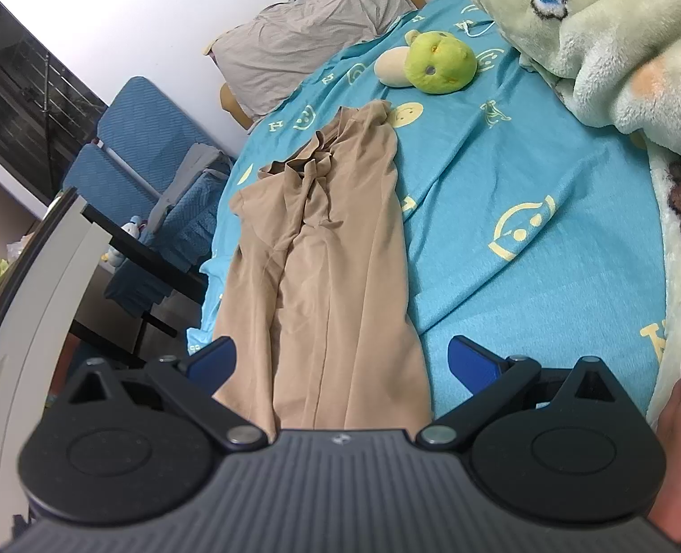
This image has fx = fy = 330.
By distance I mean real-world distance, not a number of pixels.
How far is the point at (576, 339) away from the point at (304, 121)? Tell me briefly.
Best guess: 683 mm.

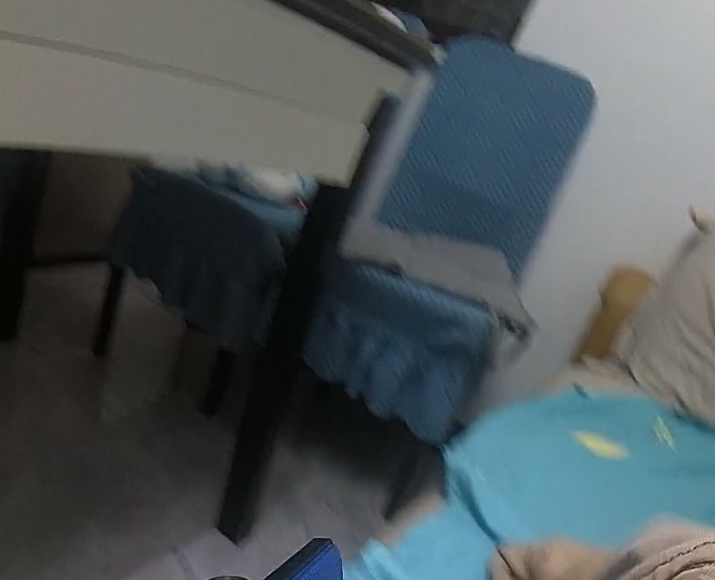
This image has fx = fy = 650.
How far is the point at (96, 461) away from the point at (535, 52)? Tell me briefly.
Best guess: 1238 mm.

